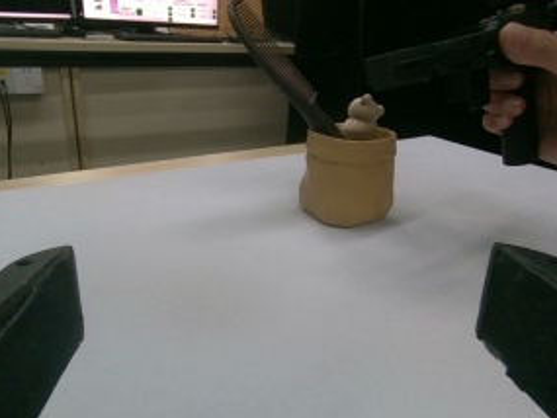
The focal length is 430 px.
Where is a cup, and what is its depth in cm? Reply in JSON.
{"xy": [346, 184], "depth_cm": 35.5}
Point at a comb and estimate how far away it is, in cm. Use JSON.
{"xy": [266, 53], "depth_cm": 33.5}
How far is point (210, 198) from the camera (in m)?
0.416
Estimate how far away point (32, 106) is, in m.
1.370
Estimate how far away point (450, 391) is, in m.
0.211
